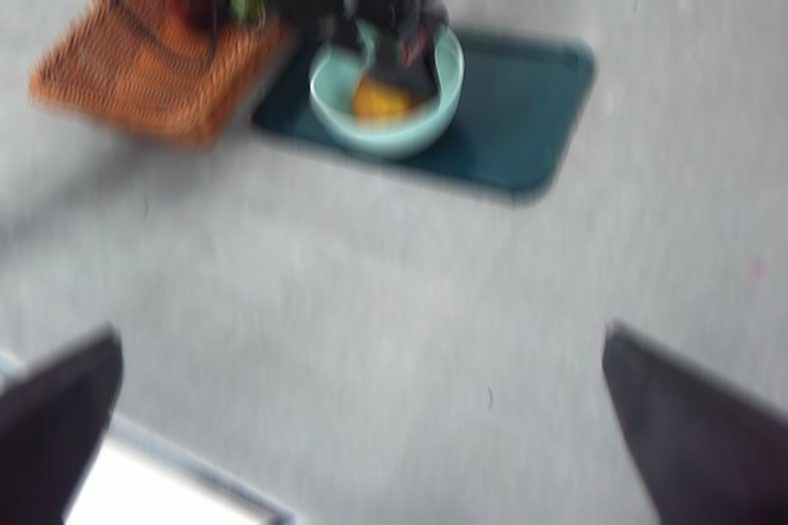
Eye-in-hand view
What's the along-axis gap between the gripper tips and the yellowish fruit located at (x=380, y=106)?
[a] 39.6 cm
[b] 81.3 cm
a
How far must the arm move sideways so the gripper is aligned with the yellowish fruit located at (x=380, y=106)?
right: 1.4 cm
